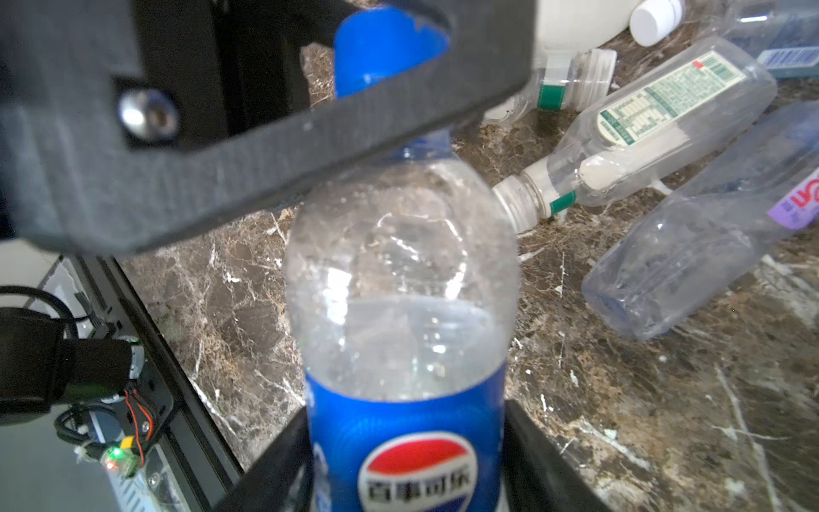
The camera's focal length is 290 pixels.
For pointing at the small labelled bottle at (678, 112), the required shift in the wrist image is up.
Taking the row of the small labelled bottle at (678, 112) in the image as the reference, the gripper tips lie below it.
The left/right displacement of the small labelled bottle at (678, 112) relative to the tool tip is 166 millimetres to the right.
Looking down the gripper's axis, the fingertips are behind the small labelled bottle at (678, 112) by 128 millimetres.
